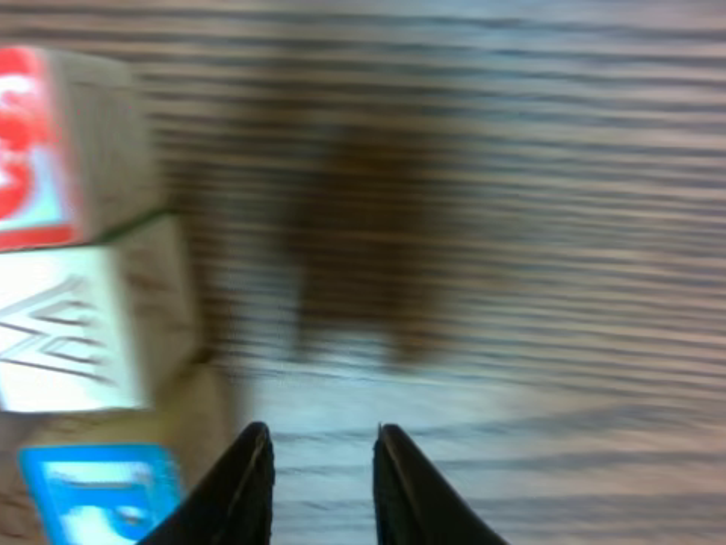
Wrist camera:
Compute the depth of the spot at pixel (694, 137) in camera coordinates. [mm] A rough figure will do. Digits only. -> 96
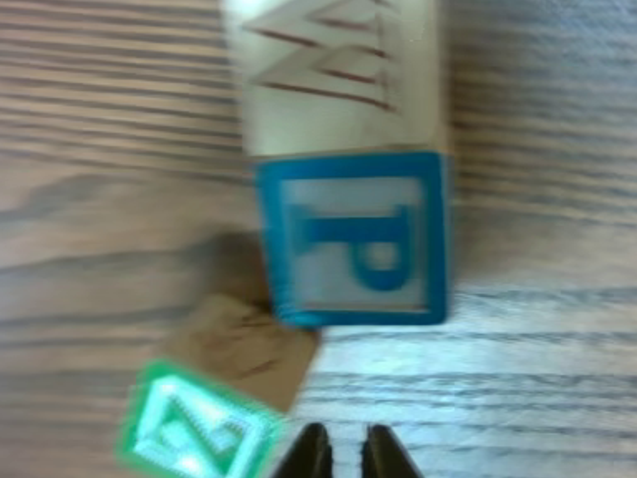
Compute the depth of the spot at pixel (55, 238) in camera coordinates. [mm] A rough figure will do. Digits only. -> 139
